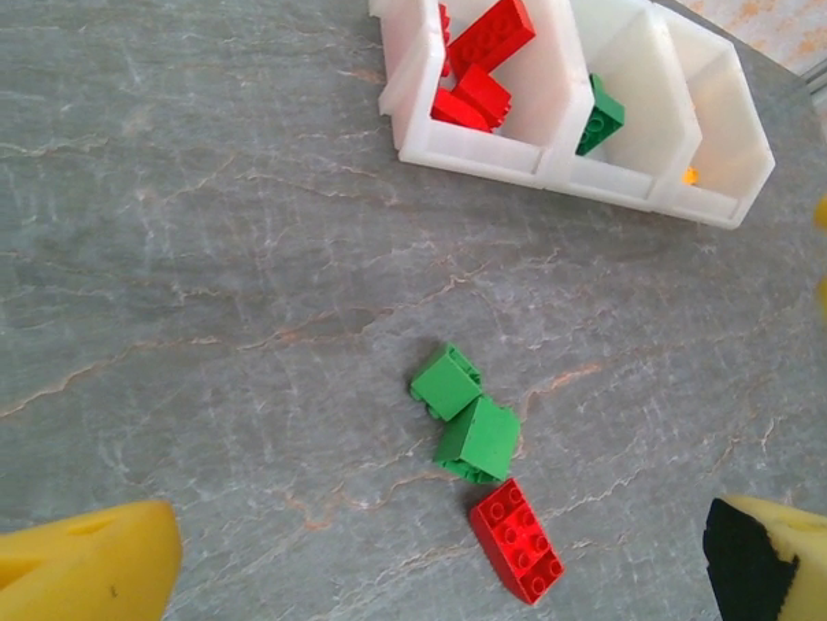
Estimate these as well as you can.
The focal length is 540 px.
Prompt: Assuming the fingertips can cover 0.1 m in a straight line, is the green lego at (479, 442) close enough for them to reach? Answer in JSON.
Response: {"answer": false}

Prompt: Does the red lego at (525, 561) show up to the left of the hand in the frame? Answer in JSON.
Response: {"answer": false}

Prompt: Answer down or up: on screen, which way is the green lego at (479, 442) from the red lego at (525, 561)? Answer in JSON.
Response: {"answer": "up"}

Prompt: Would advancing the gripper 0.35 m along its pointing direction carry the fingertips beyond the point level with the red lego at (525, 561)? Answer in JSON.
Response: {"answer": true}

